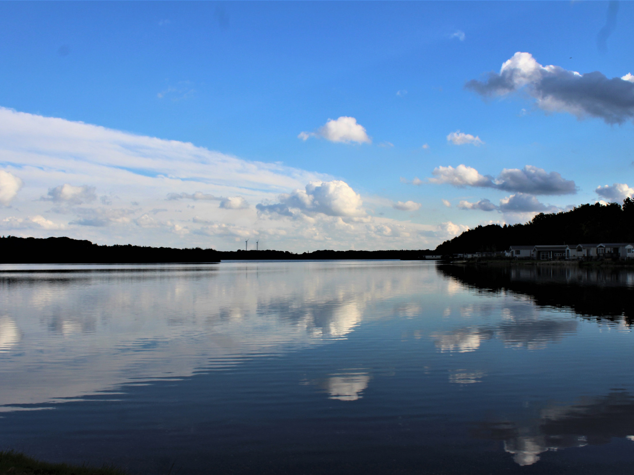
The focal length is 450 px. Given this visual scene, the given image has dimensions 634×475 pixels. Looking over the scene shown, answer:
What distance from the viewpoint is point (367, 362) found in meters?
15.1

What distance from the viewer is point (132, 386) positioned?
1240 cm

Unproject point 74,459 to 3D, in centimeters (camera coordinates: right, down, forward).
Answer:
(-422, 388, 783)

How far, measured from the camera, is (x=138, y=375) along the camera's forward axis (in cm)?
1358

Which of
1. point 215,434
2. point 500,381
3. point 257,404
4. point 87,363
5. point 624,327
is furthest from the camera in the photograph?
point 624,327

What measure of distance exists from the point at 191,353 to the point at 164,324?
25.5 ft

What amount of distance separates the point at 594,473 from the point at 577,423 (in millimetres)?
2294

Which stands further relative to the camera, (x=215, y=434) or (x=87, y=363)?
(x=87, y=363)

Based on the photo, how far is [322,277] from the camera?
75.1m

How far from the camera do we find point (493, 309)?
95.8 ft

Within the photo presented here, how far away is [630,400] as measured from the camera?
11.1 m

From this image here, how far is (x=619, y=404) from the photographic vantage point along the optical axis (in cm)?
1075

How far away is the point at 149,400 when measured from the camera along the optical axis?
11.2 meters

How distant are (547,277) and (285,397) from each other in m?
65.9

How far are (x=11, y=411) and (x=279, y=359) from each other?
7765mm

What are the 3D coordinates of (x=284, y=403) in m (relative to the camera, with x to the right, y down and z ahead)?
(-0.79, 4.00, 10.86)

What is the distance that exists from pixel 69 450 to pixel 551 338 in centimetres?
1790

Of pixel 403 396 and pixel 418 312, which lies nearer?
pixel 403 396

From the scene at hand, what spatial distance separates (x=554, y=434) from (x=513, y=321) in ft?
52.2

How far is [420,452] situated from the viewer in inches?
320

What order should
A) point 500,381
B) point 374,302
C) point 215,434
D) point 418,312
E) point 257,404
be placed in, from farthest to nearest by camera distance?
point 374,302, point 418,312, point 500,381, point 257,404, point 215,434

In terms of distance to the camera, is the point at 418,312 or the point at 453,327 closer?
the point at 453,327

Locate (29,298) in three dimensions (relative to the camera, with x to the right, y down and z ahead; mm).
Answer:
(-24231, 5182, 37873)
